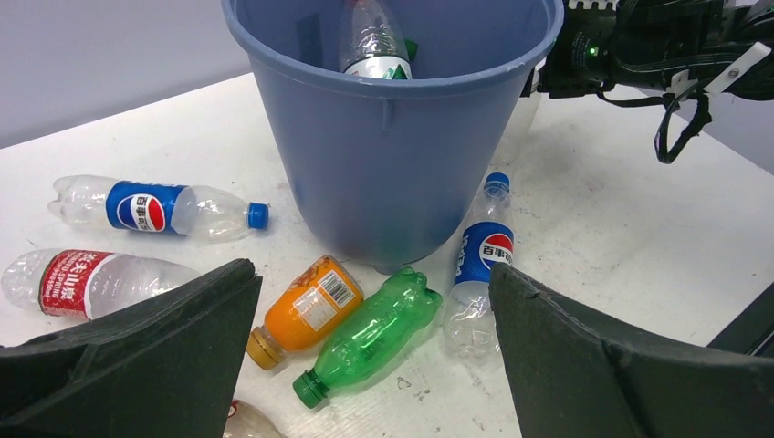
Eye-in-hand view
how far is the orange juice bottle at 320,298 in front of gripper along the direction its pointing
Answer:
about 3.9 in
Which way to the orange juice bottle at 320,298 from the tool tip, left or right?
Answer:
left
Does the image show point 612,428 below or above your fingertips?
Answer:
below
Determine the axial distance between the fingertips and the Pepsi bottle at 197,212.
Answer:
about 8.4 in
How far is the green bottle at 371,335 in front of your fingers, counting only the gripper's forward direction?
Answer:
about 2.8 in
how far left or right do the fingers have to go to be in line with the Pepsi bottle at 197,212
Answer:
left 8.4 in
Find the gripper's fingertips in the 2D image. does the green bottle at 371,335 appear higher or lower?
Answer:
lower
